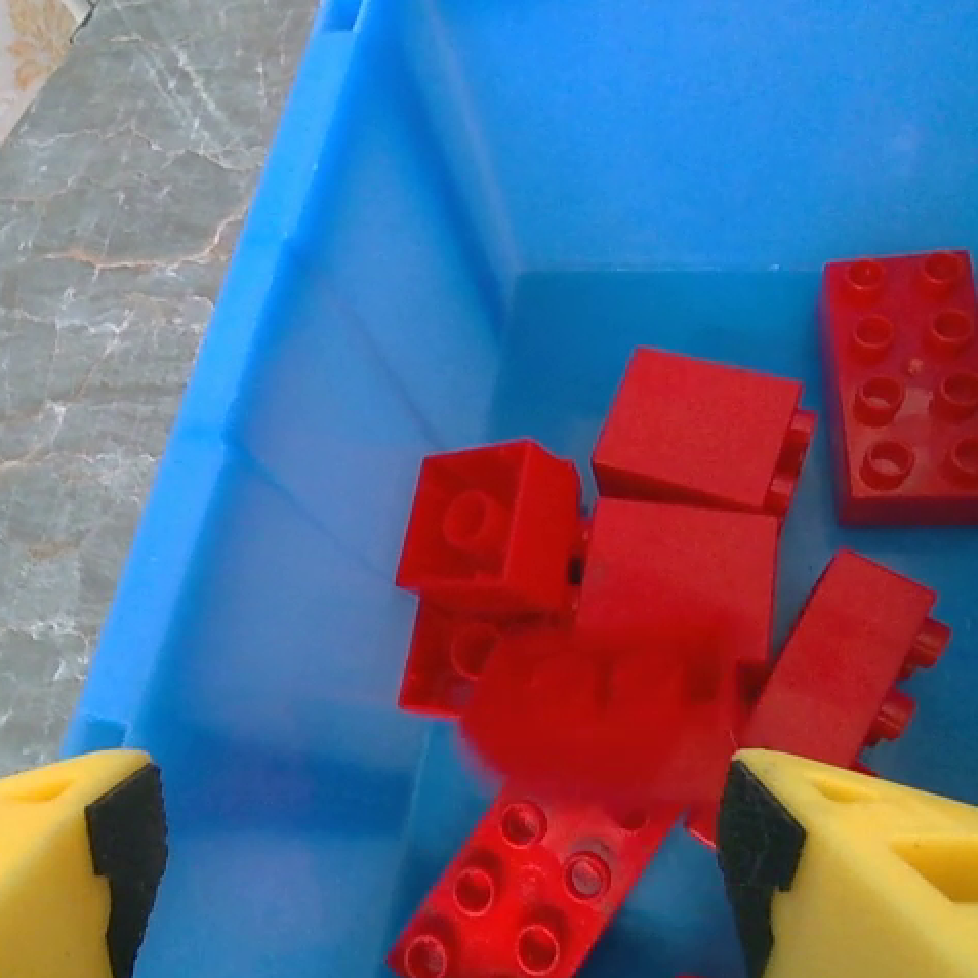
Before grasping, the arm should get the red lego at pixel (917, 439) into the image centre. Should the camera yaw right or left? right
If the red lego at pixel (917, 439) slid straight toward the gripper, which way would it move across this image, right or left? left
